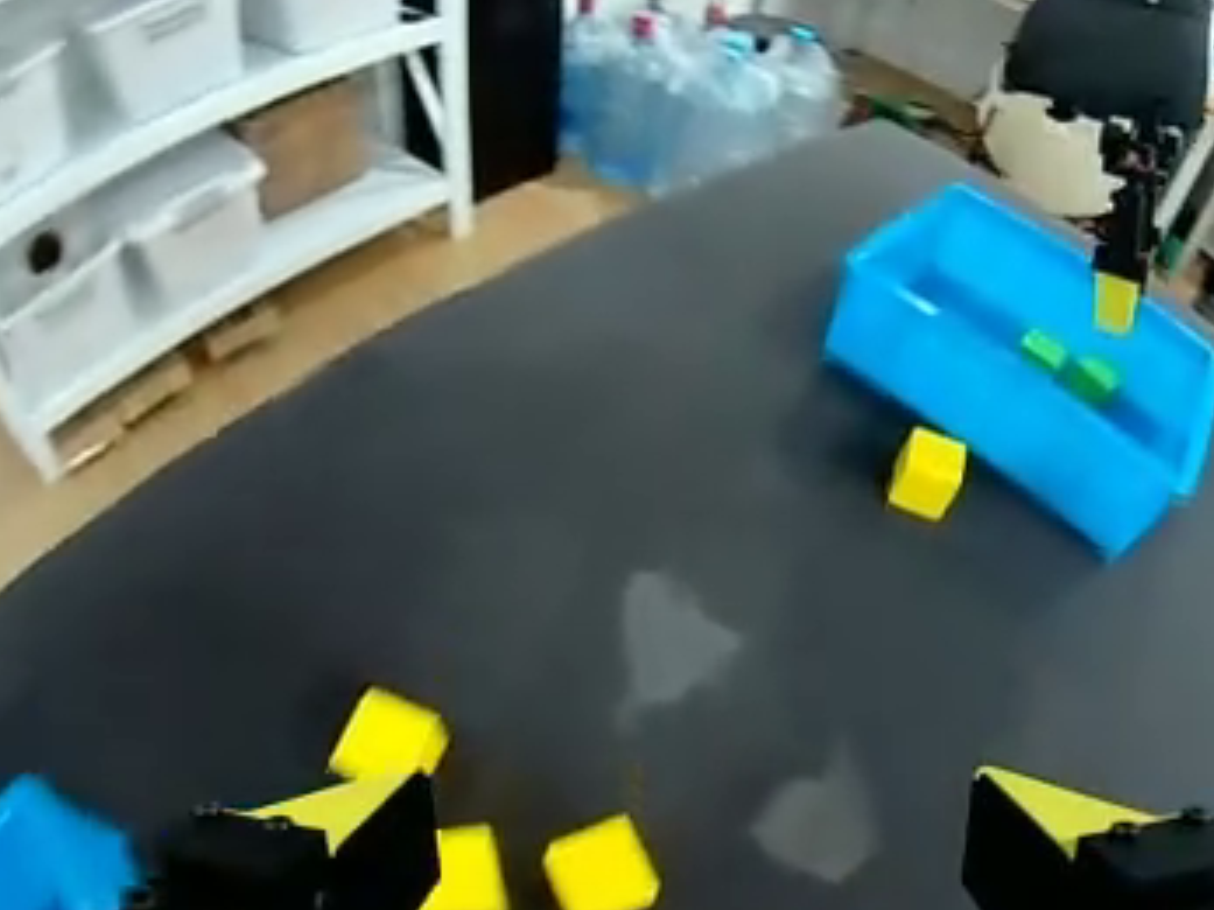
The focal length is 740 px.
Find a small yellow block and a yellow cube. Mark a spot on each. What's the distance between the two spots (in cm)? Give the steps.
Small yellow block: pixel (600, 869), depth ≈ 22.8 cm
Yellow cube: pixel (932, 460), depth ≈ 36.1 cm
Difference across the image ≈ 21.2 cm
Depth difference = 36.1 - 22.8 = 13.3 cm
Total distance = sqrt(difference across the image^2 + depth difference^2) = sqrt(21.2^2 + 13.3^2) = 25.0 cm
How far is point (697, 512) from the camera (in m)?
0.36
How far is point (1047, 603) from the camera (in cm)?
35.7
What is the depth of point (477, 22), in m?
1.30
